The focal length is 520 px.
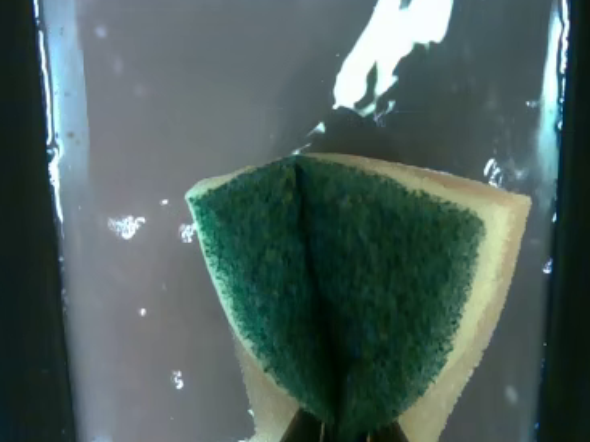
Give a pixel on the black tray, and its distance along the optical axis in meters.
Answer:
[122, 139], 0.183 meters

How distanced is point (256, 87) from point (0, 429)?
0.136 m

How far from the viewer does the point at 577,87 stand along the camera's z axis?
0.160m

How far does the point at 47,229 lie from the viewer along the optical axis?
18.7cm

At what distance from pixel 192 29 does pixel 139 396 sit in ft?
0.435

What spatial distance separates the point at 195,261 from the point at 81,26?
0.086 meters

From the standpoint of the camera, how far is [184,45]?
0.176 m

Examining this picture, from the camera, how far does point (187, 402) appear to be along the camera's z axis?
0.198m

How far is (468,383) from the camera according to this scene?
0.184 metres

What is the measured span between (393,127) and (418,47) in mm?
27

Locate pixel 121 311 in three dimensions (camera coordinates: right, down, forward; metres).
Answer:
(-0.062, 0.033, 0.194)

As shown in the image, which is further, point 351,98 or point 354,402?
point 351,98

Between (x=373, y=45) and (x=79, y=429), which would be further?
(x=79, y=429)

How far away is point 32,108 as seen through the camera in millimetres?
179

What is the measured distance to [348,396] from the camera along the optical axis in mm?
80

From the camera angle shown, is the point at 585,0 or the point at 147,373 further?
the point at 147,373

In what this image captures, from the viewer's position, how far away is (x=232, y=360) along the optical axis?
0.633 feet

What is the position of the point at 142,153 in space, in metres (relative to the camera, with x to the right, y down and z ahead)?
(-0.051, -0.023, 0.183)
